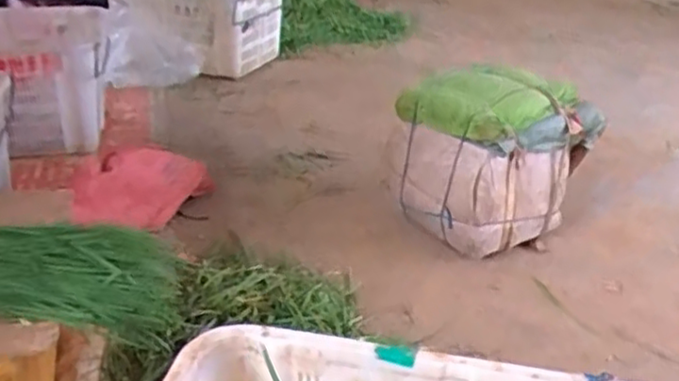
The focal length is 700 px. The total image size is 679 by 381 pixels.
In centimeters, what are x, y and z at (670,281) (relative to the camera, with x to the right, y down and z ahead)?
(75.6, 20.8, 160.5)

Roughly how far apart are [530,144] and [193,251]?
2.654 ft

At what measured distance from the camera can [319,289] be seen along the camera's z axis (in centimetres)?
144.9

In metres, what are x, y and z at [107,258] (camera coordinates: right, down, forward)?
(-0.340, 0.100, 1.031)

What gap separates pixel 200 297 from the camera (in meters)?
1.43

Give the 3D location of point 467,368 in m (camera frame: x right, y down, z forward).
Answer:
(0.157, 0.218, 0.862)

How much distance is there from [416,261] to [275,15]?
1460mm

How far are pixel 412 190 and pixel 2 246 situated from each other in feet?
3.19

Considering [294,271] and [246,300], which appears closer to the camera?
[246,300]

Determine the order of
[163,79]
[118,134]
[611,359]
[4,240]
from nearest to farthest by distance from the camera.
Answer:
[4,240] → [611,359] → [118,134] → [163,79]

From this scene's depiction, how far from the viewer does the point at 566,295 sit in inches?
60.02

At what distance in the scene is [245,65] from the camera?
115.10 inches

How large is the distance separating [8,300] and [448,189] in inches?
39.45

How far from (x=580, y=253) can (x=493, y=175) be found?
0.33 metres

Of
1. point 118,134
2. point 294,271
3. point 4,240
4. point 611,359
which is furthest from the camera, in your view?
point 118,134

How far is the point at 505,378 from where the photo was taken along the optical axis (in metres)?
0.85

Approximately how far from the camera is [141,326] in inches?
39.97

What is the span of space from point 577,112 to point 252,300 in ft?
2.87

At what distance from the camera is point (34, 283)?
96.5 centimetres

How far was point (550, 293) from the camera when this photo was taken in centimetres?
153.3

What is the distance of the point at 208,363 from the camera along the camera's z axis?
2.886 ft

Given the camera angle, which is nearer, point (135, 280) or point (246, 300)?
point (135, 280)
